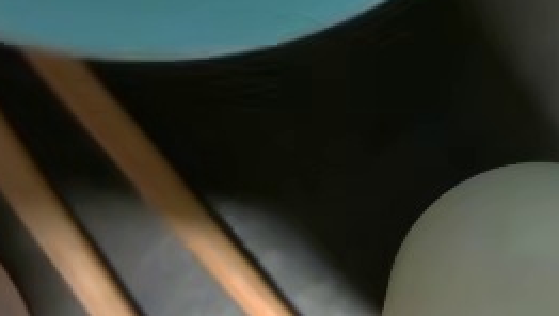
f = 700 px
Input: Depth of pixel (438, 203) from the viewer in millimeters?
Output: Looks like 144 mm.
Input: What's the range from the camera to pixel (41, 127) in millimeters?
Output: It's 132 mm away.
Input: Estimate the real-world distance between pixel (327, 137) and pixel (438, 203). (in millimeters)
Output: Estimated: 27 mm.
